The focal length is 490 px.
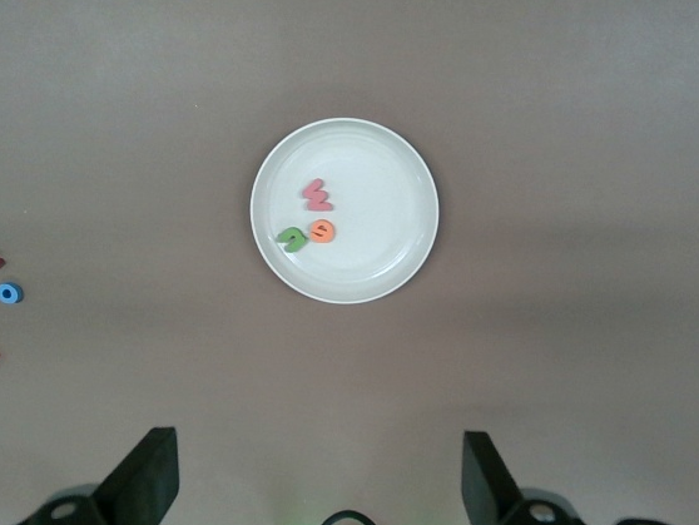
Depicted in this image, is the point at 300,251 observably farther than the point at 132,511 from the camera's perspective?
Yes

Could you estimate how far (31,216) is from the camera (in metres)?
0.549

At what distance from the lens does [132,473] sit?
121mm

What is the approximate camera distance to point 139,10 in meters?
0.484

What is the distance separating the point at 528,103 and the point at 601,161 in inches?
4.04

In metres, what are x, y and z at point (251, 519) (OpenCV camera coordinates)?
(-0.136, 0.356, 0.667)

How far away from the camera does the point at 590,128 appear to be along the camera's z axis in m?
0.502

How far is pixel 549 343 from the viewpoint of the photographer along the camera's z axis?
575 mm

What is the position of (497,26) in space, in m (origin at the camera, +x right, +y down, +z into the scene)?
(0.147, -0.234, 0.478)

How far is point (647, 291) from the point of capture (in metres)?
0.552

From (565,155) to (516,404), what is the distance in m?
0.304

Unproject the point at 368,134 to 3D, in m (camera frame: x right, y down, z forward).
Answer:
(0.020, -0.131, 0.499)

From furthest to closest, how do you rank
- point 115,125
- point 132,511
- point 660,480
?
point 660,480
point 115,125
point 132,511

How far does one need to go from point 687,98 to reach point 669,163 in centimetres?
6.6

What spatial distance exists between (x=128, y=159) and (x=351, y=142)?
0.797 ft

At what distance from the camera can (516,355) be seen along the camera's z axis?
0.581m

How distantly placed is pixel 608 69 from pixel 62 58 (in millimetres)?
559

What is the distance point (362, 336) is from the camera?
57.9 centimetres

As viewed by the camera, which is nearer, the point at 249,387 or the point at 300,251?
the point at 300,251

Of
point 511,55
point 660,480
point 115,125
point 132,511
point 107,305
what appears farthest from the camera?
point 660,480

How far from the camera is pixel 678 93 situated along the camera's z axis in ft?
1.605

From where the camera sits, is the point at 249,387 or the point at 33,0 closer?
the point at 33,0

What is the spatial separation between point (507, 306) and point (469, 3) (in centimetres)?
32.6
